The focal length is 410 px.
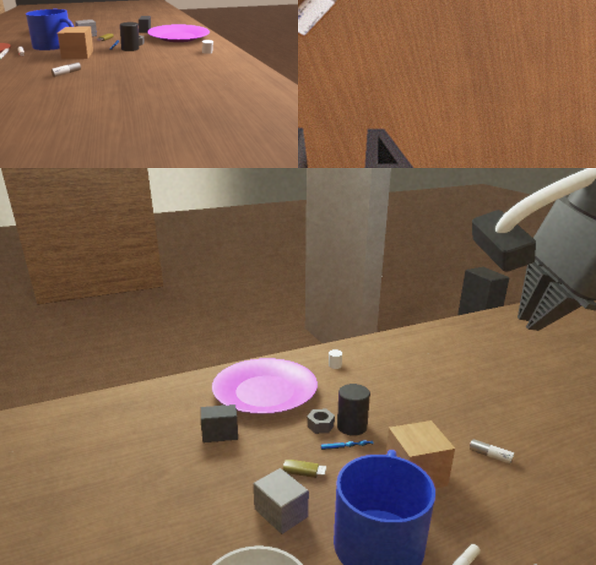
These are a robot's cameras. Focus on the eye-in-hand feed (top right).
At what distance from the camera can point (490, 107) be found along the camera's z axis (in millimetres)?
322

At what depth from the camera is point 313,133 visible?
282 mm

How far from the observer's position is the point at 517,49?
310 millimetres

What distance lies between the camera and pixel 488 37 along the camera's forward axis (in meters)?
0.299

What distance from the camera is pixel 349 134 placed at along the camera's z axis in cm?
29.1

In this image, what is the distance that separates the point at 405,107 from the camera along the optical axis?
0.977ft

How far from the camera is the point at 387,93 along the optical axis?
0.948 ft
